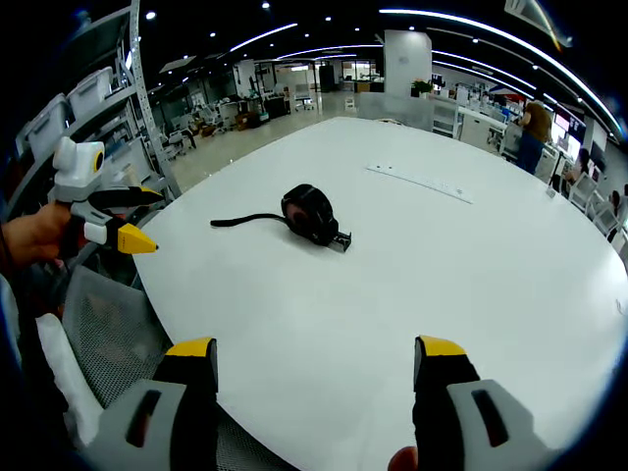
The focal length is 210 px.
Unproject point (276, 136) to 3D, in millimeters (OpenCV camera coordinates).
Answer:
(-723, -1808, 3213)

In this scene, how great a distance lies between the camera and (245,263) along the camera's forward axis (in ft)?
1.081

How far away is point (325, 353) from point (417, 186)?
1.388ft

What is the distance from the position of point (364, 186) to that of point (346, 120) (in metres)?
0.731

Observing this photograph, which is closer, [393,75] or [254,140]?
[254,140]

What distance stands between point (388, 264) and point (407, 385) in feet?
0.586

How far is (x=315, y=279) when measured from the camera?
297mm

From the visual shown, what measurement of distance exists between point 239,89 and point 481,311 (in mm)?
6001

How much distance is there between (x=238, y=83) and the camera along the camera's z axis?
3.945 m

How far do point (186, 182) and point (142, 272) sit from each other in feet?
8.832

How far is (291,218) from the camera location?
339 mm

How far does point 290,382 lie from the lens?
0.197 m

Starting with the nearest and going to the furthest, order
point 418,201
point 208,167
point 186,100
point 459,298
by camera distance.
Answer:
point 459,298 → point 418,201 → point 208,167 → point 186,100

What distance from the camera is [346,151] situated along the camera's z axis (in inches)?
24.60

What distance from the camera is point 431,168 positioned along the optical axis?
0.525 m

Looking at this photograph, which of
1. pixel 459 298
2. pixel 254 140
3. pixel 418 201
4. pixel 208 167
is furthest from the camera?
pixel 254 140

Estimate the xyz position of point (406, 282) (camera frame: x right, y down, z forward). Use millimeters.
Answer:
(127, 58, 277)

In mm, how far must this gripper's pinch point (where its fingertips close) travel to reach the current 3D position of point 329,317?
133

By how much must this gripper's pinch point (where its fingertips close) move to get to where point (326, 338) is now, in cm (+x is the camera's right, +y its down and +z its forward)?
(0.6, 5.5, 10.8)

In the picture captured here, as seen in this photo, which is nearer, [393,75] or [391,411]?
[391,411]

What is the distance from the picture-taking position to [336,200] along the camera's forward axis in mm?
431

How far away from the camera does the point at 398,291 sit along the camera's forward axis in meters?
0.268

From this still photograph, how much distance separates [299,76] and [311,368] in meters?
6.507

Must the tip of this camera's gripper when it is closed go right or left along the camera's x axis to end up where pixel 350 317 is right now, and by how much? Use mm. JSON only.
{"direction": "right", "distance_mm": 37}

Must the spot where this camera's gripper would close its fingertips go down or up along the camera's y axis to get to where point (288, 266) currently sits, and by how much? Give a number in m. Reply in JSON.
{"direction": "up", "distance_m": 0.024}

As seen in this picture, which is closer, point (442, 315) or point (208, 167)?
point (442, 315)

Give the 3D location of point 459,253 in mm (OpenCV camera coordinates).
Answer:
(246, 20, 302)
